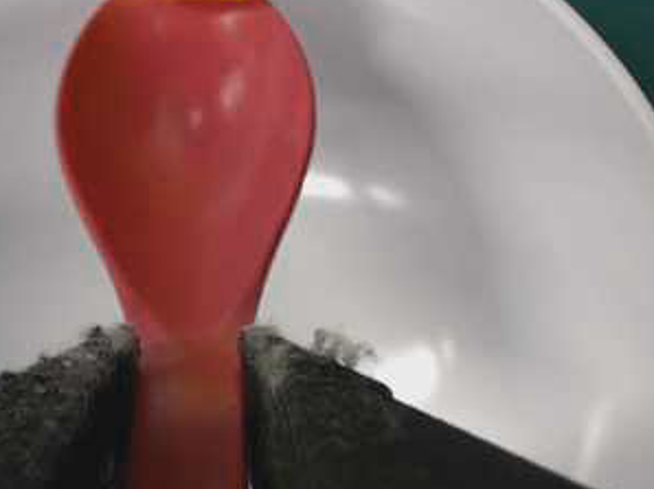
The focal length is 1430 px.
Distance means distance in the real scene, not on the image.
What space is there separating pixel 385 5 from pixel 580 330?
6.2 cm

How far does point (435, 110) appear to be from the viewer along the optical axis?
0.248 m

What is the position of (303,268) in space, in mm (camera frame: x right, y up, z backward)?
(-4, -4, -266)

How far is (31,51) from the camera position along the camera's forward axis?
24.2cm

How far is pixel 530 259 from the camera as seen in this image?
244 mm

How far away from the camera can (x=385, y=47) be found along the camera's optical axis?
9.62 inches

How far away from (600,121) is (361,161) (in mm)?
56

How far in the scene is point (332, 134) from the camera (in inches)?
10.39

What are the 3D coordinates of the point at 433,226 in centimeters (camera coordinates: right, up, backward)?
(1.9, 0.3, -25.8)

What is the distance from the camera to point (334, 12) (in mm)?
243

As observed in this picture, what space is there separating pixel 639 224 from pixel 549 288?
2.5 cm

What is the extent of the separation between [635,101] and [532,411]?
0.186ft

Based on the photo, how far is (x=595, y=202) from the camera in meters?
0.227

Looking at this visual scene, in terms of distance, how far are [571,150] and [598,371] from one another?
0.035 metres

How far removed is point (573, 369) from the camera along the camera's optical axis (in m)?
0.234

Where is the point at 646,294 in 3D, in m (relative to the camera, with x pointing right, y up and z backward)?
(0.048, -0.008, -0.221)

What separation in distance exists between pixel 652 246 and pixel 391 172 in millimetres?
58

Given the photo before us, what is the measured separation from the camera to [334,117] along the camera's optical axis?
0.262 metres
